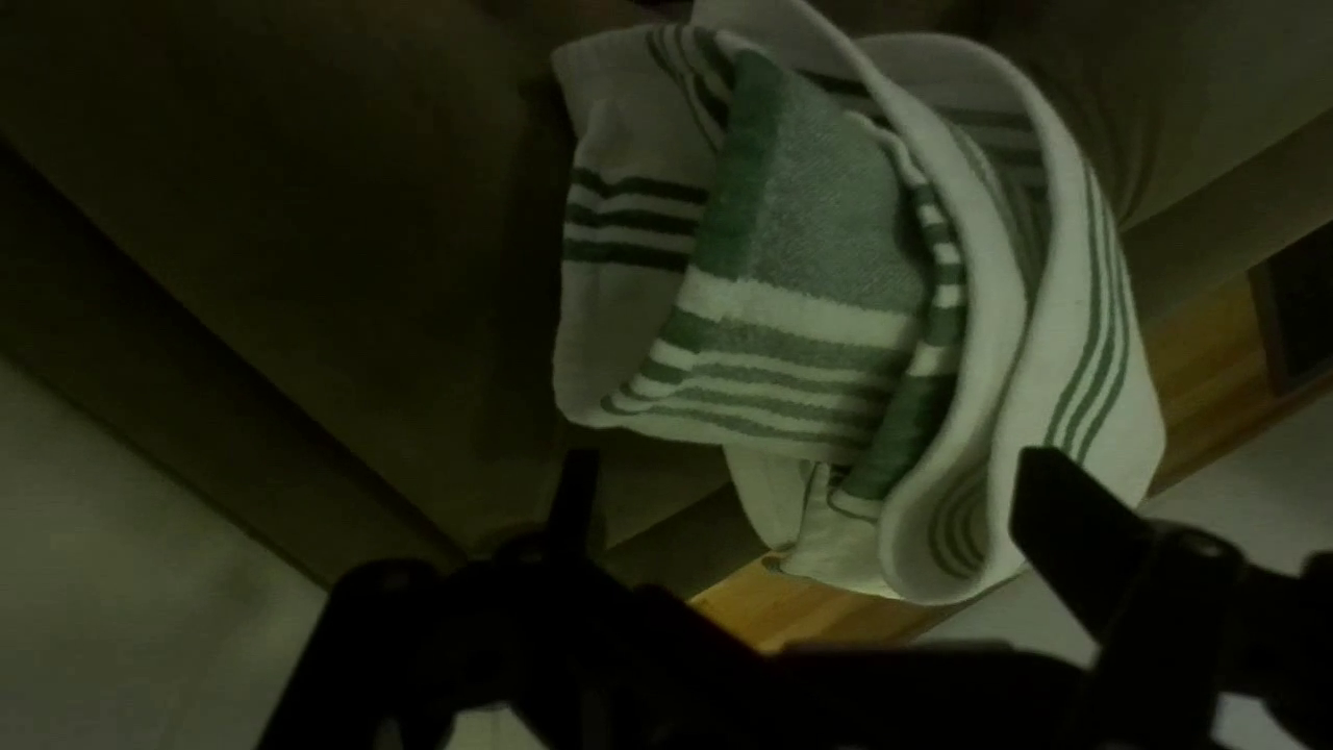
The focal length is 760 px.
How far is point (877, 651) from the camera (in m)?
0.096
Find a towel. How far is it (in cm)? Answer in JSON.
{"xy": [849, 305], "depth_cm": 20.0}
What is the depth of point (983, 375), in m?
0.219
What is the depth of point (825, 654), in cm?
9.6
